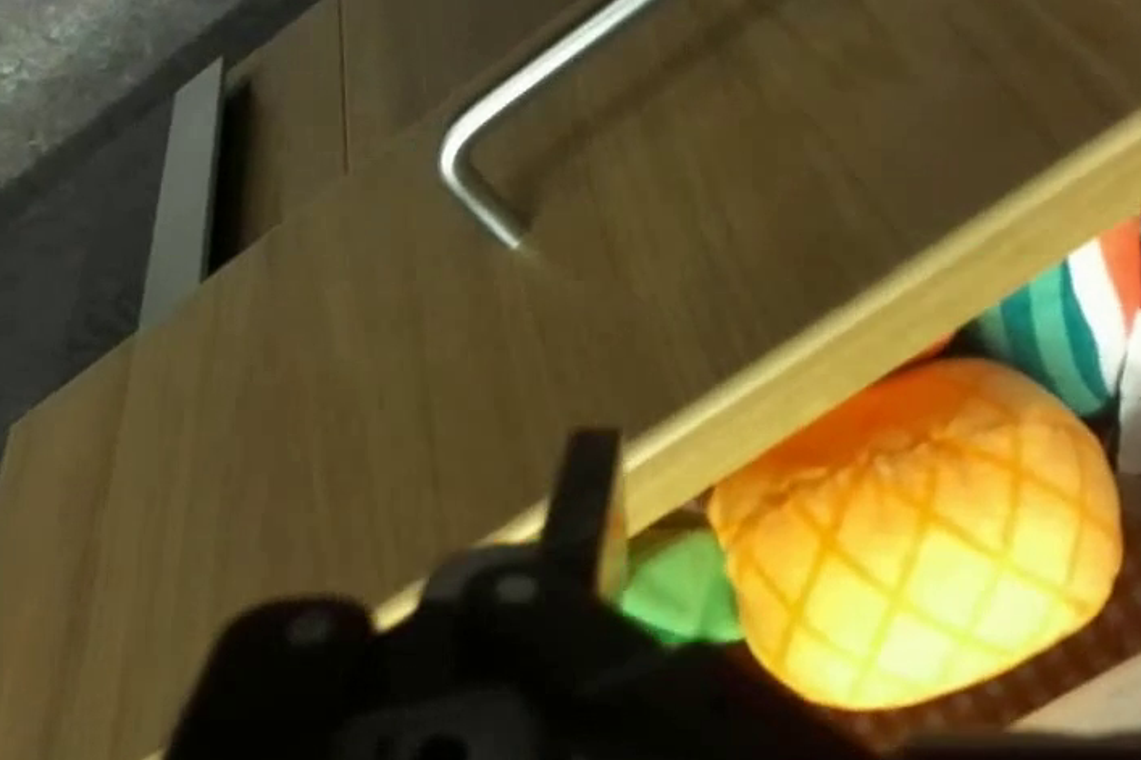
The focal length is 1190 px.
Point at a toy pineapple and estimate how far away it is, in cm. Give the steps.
Location: (936, 544)
Edge pixels: (740, 628), (1102, 447)
Apparent size = sqrt((1102 - 740)**2 + (628 - 447)**2) = 405 px
Actual size ~ 9.8 cm
Distance = focal length * actual size / apparent size = 1190 * 9.8 / 405 = 28.8 cm
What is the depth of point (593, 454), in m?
0.144
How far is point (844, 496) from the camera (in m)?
0.276
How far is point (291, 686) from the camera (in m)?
0.100
